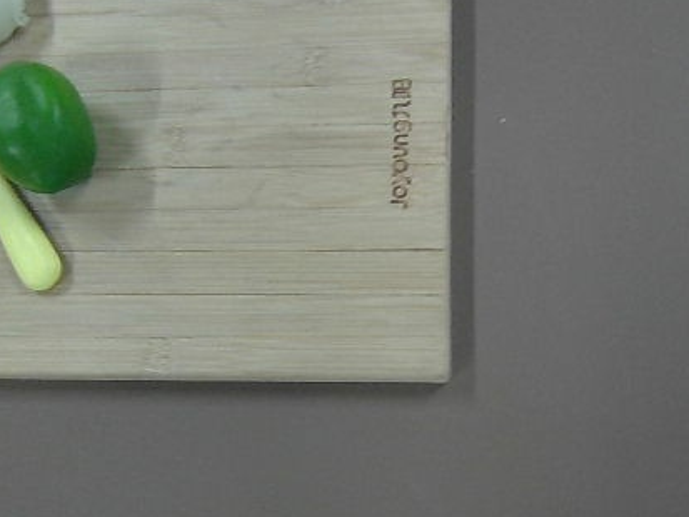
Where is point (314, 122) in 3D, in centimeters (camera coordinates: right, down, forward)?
(-1.5, -6.8, 40.1)

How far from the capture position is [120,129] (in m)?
0.423

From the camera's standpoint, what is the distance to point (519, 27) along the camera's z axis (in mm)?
418

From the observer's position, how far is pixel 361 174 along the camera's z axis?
386 mm

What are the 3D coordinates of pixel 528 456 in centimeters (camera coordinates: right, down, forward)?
(8.8, 9.5, 36.1)

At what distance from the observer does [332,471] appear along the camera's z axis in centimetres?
37.9

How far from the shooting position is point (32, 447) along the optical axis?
16.30 inches

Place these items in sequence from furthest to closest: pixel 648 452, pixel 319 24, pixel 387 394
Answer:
1. pixel 319 24
2. pixel 387 394
3. pixel 648 452

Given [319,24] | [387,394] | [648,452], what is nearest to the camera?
[648,452]

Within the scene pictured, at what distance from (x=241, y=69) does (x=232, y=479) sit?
8.30 inches

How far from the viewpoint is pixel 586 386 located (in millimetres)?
363

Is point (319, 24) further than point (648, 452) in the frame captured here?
Yes

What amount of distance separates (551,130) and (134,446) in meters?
0.269

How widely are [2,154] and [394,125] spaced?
18.7 centimetres

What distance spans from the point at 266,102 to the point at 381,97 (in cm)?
6.0

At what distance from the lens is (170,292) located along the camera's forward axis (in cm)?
39.0

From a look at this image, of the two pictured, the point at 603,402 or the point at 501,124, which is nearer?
the point at 603,402

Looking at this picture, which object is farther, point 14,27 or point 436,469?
point 14,27

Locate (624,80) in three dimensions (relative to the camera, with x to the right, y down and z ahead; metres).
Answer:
(0.145, -0.092, 0.398)

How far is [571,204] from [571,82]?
0.067 metres

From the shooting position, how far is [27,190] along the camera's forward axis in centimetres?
41.8

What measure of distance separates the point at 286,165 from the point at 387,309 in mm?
93

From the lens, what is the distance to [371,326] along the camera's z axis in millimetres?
361
